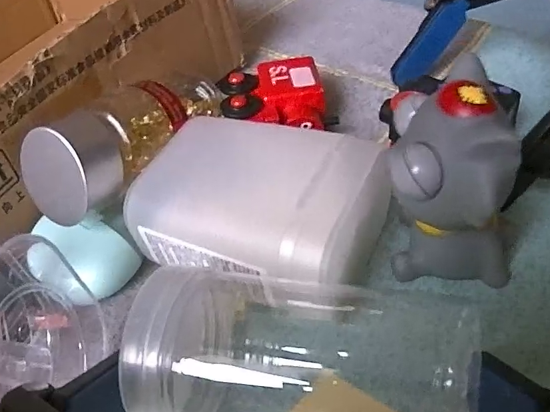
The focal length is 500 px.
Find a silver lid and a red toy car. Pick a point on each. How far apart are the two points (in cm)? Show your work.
Silver lid: at (70, 158), depth ≈ 15.6 cm
Red toy car: at (285, 92), depth ≈ 22.2 cm
Difference across the image ≈ 8.2 cm
Depth difference = 22.2 - 15.6 = 6.6 cm
Straight-line distance = √(difference across the image² + depth difference²) = √(8.2² + 6.6²) = 10.5 cm
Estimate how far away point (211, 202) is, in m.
0.159
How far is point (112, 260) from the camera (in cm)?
18.5
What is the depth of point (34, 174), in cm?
16.6
